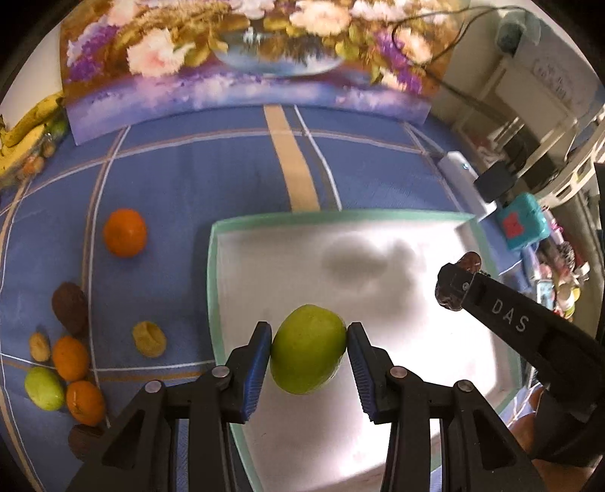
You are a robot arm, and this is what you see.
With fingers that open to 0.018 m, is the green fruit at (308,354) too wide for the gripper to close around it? Yes
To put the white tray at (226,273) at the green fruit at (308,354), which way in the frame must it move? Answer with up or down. down
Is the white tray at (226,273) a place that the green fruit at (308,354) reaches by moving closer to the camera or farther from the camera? farther
